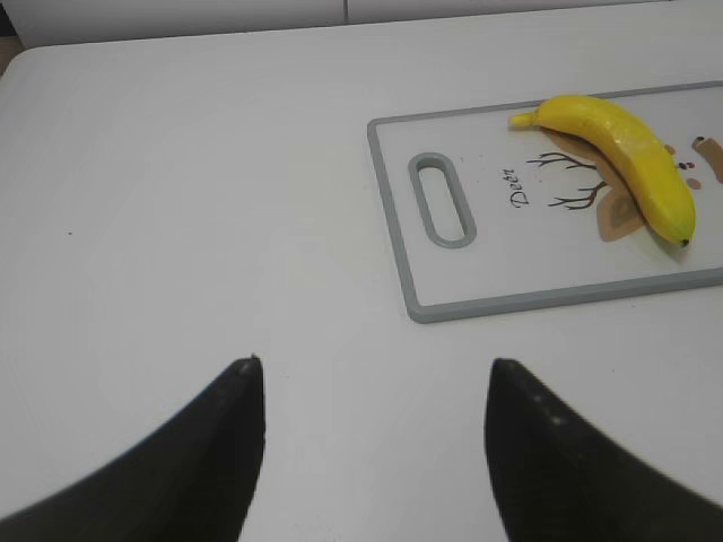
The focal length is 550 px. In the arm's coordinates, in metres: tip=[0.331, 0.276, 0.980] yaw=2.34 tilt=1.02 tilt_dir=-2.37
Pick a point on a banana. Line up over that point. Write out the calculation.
Banana: pixel (624, 138)
Where the gripper would land: below the image
Offset right in the image ≈ 0.206 m
Offset up in the image ≈ 0.310 m
Image right, in the arm's axes = (cos(yaw), sin(yaw)) = (cos(2.34), sin(2.34)) = (-0.696, 0.718)
Image up, in the arm's axes = (-sin(yaw), cos(yaw)) = (-0.718, -0.696)
Move = offset right · image right + offset up · image up = 0.206 · (-0.696, 0.718) + 0.310 · (-0.718, -0.696) = (-0.366, -0.068) m
New position = tip + move = (0.331, 0.276) + (-0.366, -0.068) = (-0.035, 0.208) m
Length of the move = √((-0.366)² + (-0.068)²) = 0.372 m
Lined up to begin with (within 0.02 m)? 0.372 ≥ 0.02, so no
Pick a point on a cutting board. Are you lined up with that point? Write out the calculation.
Cutting board: pixel (508, 220)
Where the gripper would land: below the image
Offset right in the image ≈ 0.111 m
Offset up in the image ≈ 0.248 m
Image right, in the arm's axes = (cos(yaw), sin(yaw)) = (cos(2.34), sin(2.34)) = (-0.696, 0.718)
Image up, in the arm's axes = (-sin(yaw), cos(yaw)) = (-0.718, -0.696)
Move = offset right · image right + offset up · image up = 0.111 · (-0.696, 0.718) + 0.248 · (-0.718, -0.696) = (-0.255, -0.093) m
New position = tip + move = (0.331, 0.276) + (-0.255, -0.093) = (0.076, 0.183) m
Length of the move = √((-0.255)² + (-0.093)²) = 0.271 m
Lined up (within 0.02 m)? 0.271 ≥ 0.02, so no
